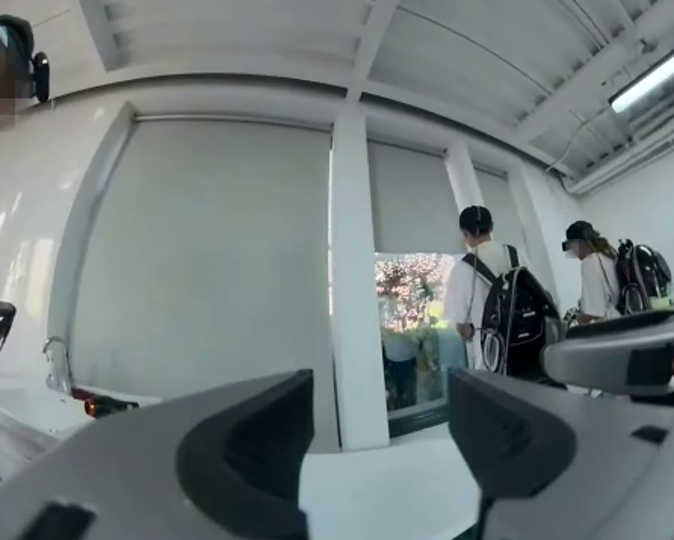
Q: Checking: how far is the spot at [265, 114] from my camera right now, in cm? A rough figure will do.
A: I'd estimate 137 centimeters.
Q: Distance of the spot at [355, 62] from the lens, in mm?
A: About 1136 millimeters from the camera.
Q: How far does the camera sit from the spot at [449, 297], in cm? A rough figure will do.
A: The camera is 102 centimeters from the spot at [449, 297].
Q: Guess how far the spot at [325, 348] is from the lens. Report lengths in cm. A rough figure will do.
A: That's 115 centimeters.
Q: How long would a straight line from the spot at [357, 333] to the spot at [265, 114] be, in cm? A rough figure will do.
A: Somewhere around 150 centimeters.
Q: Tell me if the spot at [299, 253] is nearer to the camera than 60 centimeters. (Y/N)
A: N
